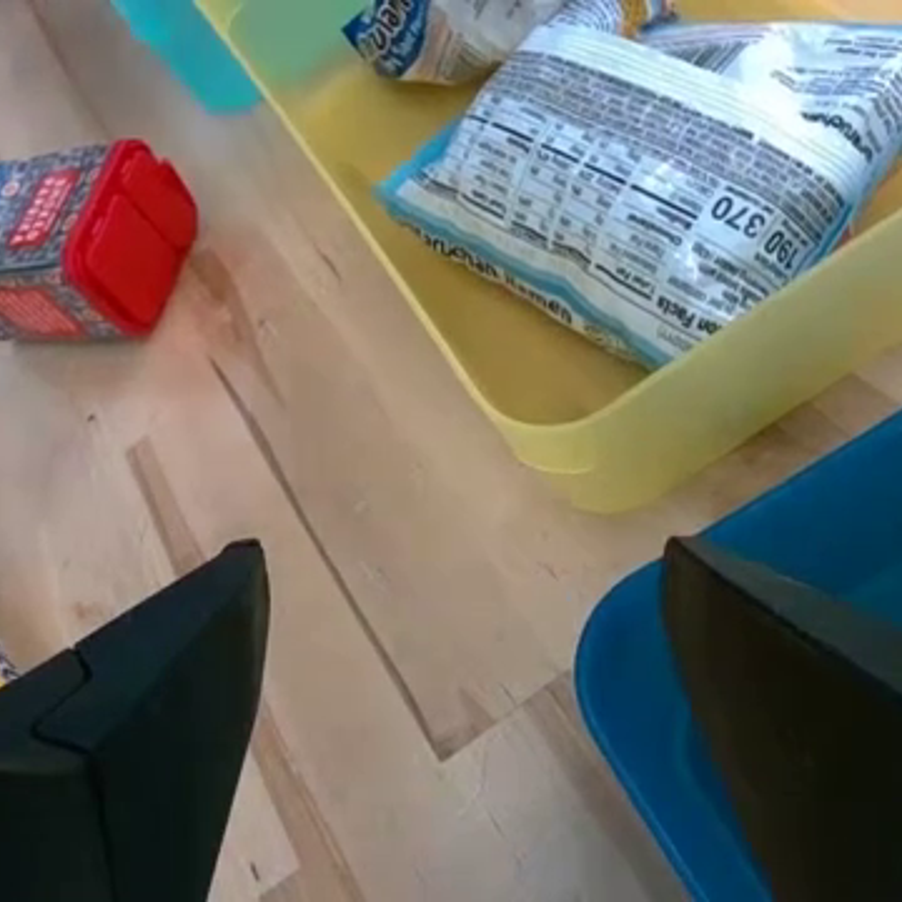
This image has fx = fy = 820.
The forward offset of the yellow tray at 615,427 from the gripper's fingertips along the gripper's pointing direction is 5.7 centimetres.
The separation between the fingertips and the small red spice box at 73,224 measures 23.8 centimetres.
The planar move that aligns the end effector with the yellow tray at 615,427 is 3.1 centimetres right and 0.2 centimetres up.
